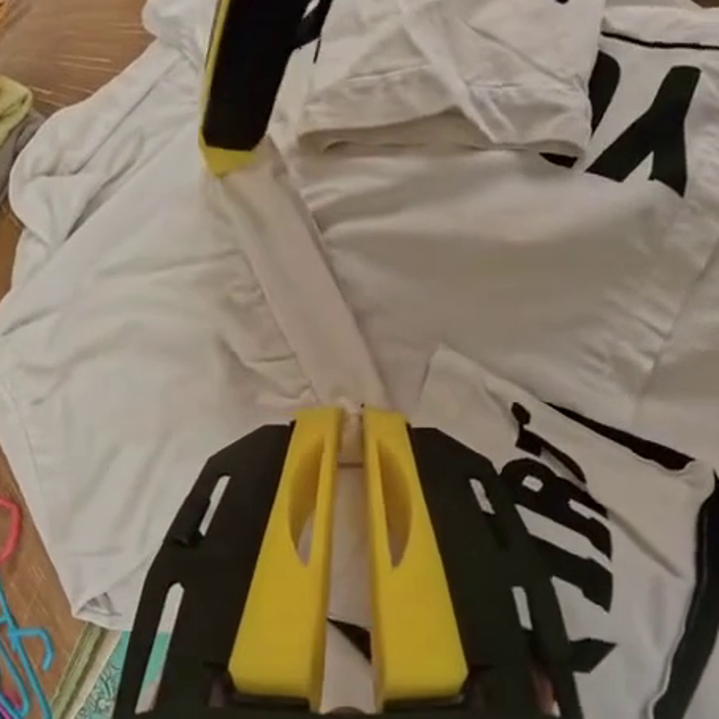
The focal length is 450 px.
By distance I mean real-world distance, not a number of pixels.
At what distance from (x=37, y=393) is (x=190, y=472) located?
13.8 centimetres

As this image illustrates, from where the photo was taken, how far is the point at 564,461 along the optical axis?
18.1cm

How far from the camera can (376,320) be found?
22.1 cm

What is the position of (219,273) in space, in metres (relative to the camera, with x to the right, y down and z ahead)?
(-0.077, -0.049, 0.238)

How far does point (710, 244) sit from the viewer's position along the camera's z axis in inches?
6.98

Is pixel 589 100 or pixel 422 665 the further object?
pixel 589 100

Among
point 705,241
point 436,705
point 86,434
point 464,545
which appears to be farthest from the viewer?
point 86,434

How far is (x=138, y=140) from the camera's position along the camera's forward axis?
0.979 ft

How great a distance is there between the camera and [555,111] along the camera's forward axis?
0.207m

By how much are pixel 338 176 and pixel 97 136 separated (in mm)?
238

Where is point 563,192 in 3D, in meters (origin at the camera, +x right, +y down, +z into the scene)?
(0.105, -0.089, 0.212)

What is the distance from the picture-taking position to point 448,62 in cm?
21.8

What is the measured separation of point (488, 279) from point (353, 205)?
3.14 inches

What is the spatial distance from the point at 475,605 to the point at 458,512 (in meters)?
0.022

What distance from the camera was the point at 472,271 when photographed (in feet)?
0.708

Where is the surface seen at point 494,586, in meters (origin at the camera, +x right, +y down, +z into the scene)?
(0.025, 0.040, 0.070)

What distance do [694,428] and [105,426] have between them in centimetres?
32.2

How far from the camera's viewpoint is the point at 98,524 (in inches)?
9.01

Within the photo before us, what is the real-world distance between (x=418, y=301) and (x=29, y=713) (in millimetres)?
477

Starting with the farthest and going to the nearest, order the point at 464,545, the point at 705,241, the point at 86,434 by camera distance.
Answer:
1. the point at 86,434
2. the point at 705,241
3. the point at 464,545

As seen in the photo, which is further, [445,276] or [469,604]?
[445,276]

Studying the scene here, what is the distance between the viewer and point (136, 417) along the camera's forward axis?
0.233 m
